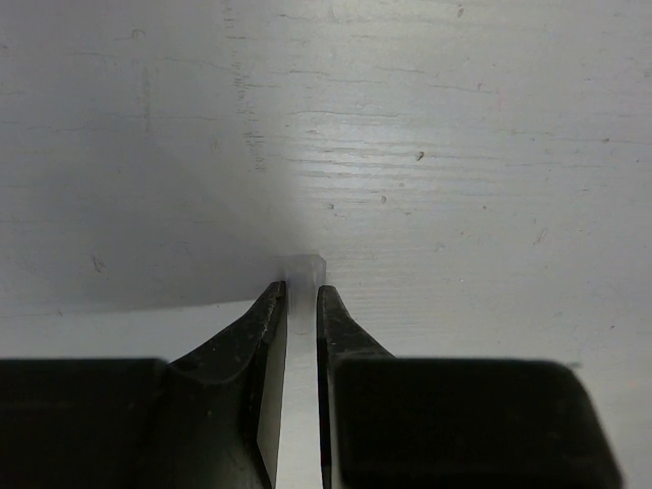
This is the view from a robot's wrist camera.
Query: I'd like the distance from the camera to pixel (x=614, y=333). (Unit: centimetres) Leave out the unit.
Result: 21.3
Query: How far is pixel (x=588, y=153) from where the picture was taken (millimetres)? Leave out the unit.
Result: 146
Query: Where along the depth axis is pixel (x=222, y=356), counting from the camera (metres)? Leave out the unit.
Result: 0.081
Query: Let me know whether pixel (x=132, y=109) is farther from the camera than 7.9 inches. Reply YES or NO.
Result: NO.
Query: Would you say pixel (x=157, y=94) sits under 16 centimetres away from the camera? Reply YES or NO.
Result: YES.
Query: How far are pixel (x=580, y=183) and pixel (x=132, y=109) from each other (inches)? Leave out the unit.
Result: 6.2
